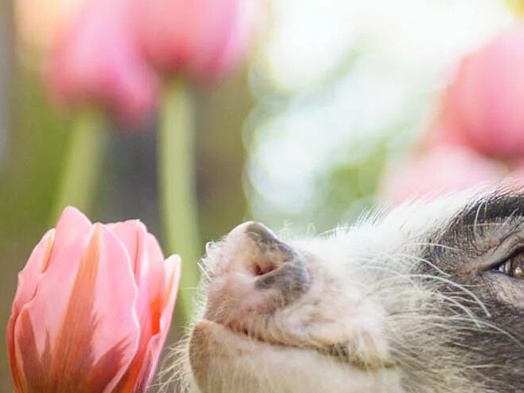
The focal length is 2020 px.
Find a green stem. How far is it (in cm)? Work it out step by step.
Location: (178, 181)
Edges: (172, 81), (190, 320)
Apparent size = √((190 − 172)² + (320 − 81)²) = 240 px
True size ≈ 9.8 cm
Depth = focal length × true size / apparent size = 2020 × 9.8 / 240 = 82.5 cm
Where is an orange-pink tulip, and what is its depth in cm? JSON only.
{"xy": [89, 320], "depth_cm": 50.7}
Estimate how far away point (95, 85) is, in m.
0.844
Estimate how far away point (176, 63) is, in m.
0.815
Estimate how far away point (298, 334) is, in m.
0.539
